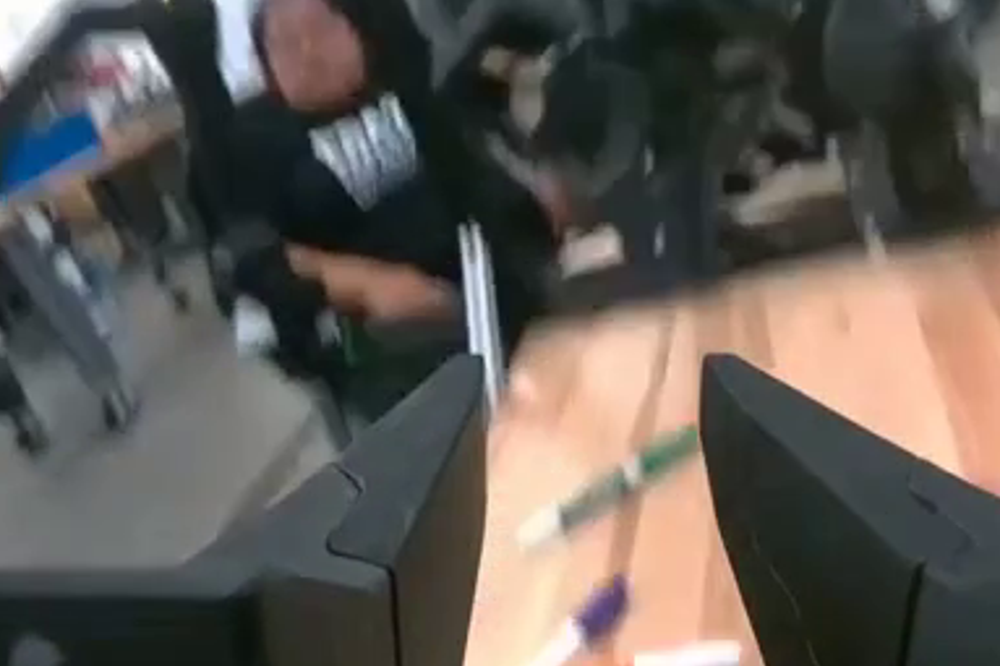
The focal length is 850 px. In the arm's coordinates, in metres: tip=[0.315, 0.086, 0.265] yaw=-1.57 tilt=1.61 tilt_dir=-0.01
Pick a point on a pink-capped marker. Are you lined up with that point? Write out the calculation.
Pink-capped marker: pixel (599, 615)
Where the gripper would land, going straight down: below the picture
Error right in the picture ≈ -0.061 m
Error up in the picture ≈ 0.254 m
Picture right, in the arm's axes = (cos(yaw), sin(yaw)) = (cos(-1.57), sin(-1.57)) = (0.001, -1.000)
Picture up, in the arm's axes = (-sin(yaw), cos(yaw)) = (1.000, 0.001)
Move = error right × picture right + error up × picture up = -0.061 × (0.001, -1.000) + 0.254 × (1.000, 0.001) = (0.254, 0.061) m
Target = tip + move = (0.315, 0.086) + (0.254, 0.061) = (0.569, 0.147) m
Length of the move = √(0.254² + 0.061²) = 0.261 m
Lined up (within 0.02 m)? 0.261 ≥ 0.02, so no
